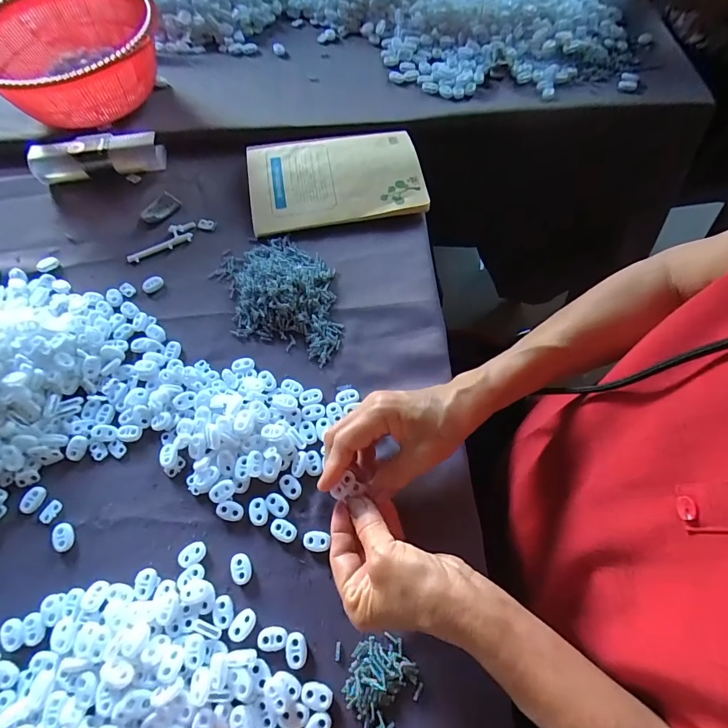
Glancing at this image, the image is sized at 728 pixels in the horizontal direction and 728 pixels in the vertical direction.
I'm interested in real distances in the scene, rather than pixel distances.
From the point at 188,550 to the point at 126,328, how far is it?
0.239 meters

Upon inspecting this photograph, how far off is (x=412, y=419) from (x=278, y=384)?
163 mm

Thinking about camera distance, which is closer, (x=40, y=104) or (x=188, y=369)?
(x=188, y=369)

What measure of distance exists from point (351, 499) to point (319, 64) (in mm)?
632

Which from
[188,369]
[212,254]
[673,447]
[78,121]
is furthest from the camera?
[78,121]

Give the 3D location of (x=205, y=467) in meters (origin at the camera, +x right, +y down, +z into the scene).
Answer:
(-0.140, 0.091, 0.361)

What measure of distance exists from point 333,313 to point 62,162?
41.3 cm

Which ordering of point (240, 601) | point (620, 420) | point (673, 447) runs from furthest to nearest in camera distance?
point (240, 601) > point (620, 420) > point (673, 447)

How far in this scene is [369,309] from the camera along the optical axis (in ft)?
1.445

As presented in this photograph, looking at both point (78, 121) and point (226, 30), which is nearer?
point (78, 121)

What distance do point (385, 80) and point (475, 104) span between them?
0.142 meters

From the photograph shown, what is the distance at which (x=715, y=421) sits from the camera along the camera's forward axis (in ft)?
0.704

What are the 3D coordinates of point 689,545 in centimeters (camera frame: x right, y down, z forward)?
(17.4, 9.7, 22.0)

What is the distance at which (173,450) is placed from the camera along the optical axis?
14.69 inches

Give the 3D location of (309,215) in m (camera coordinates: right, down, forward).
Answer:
(-0.066, -0.177, 0.490)

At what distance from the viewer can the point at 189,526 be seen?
1.152 feet

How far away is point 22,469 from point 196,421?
161 mm

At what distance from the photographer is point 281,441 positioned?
363mm

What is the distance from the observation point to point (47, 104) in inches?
20.53

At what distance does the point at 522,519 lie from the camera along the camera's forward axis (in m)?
0.356

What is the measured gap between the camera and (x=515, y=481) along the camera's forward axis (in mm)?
383

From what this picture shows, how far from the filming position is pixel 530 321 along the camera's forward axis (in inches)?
45.30

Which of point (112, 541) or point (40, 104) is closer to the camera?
point (112, 541)
